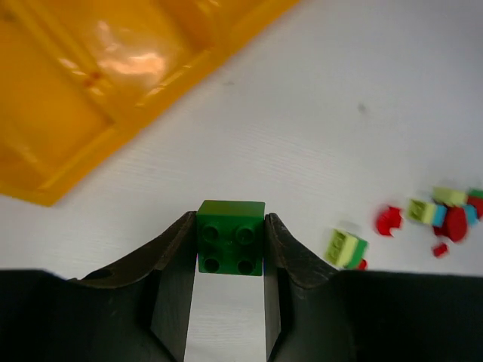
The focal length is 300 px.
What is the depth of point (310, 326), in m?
0.055
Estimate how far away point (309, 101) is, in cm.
38.5
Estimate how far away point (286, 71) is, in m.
0.369
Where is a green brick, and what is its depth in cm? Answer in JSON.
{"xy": [229, 225], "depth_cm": 13.0}
